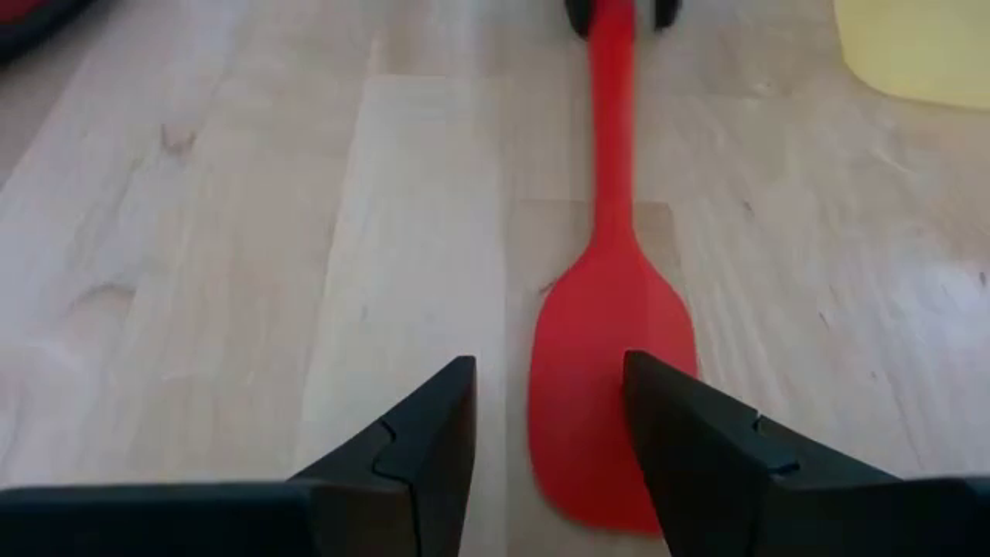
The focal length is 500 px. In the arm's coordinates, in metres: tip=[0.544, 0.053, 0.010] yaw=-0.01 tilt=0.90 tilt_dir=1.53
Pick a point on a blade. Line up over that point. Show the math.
Blade: pixel (611, 356)
Going straight down, the gripper lands at: (541, 385)
Error right in the picture ≈ 0.017 m
Error up in the picture ≈ 0.007 m
Picture right, in the arm's axes = (cos(yaw), sin(yaw)) = (cos(-0.01), sin(-0.01)) = (1.000, -0.010)
Picture up, in the arm's axes = (-sin(yaw), cos(yaw)) = (0.010, 1.000)
Move = error right * picture right + error up * picture up = 0.017 * (1.000, -0.010) + 0.007 * (0.010, 1.000) = (0.017, 0.007) m
Target = tip + move = (0.544, 0.053) + (0.017, 0.007) = (0.561, 0.060) m
Length of the move = sqrt(0.017^2 + 0.007^2) = 0.018 m
Lined up already (within 0.02 m)? 0.018 < 0.02, so yes
